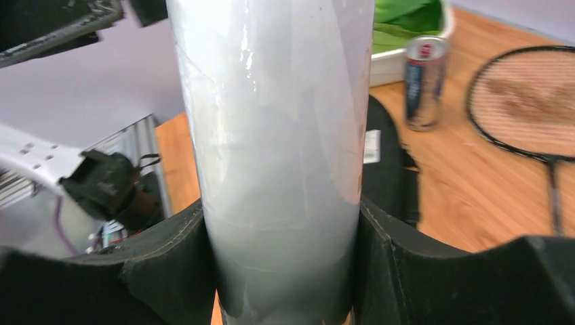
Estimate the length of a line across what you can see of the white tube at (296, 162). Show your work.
Real size ≈ 4.9 cm
Endpoints: (196, 162), (361, 162)
Size in pixels = 361 − 196 = 165 px
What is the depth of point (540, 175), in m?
0.358
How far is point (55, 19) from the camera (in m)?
0.121
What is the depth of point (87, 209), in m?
0.394
